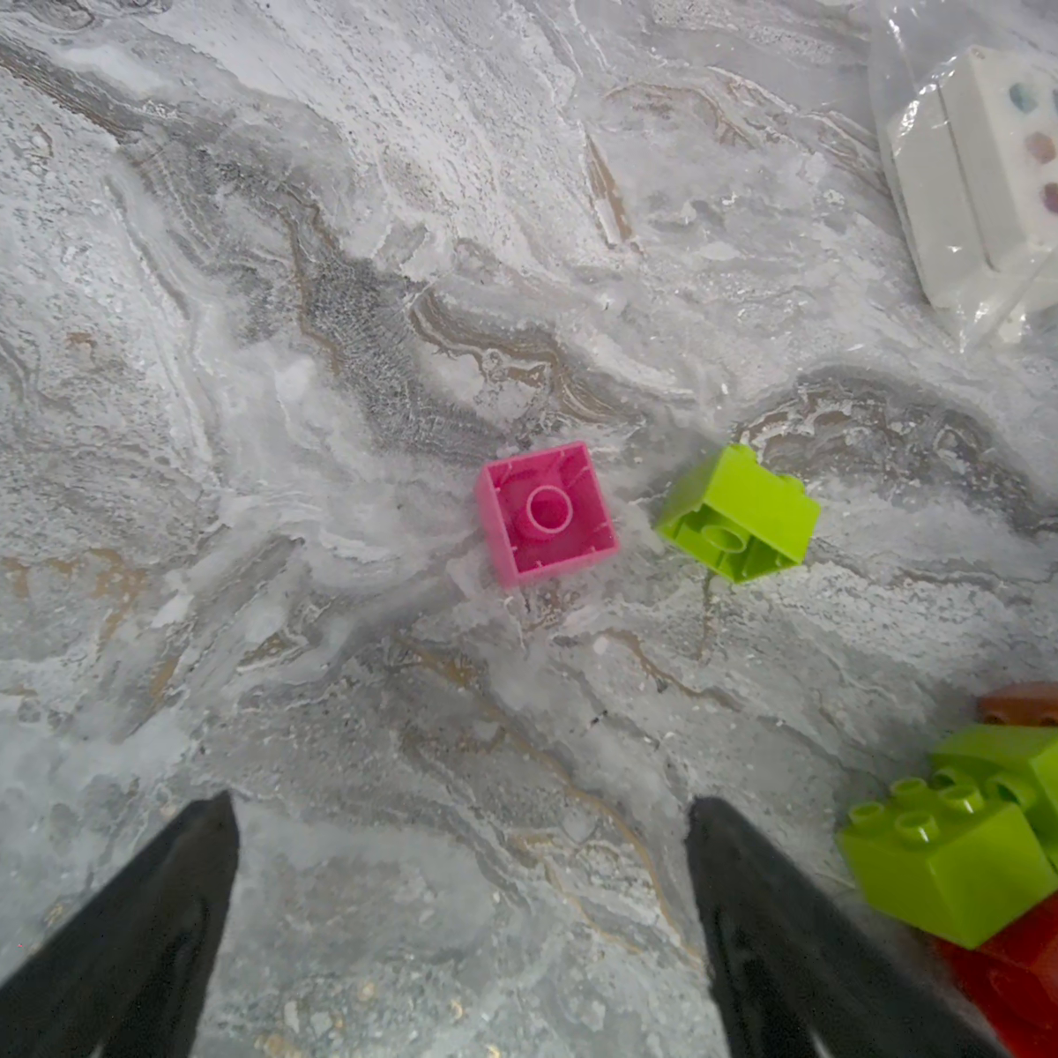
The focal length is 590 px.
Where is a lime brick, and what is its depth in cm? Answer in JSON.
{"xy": [739, 514], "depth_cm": 16.4}
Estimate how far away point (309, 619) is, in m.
0.170
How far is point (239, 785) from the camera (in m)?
0.155
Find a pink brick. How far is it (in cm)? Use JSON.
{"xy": [547, 514], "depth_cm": 17.4}
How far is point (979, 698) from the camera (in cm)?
19.2
